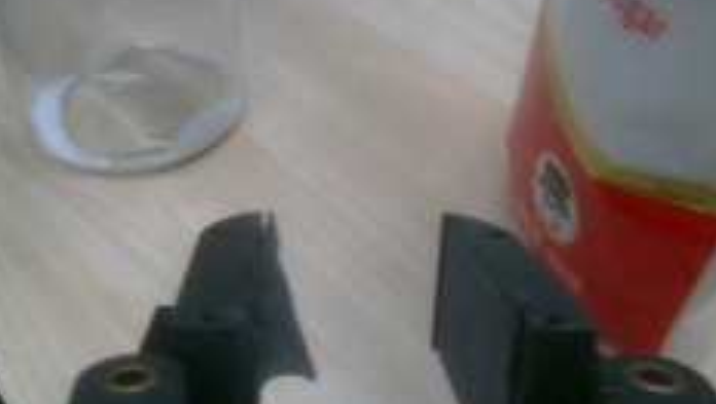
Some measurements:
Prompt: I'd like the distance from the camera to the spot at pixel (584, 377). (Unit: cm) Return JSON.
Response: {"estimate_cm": 8}

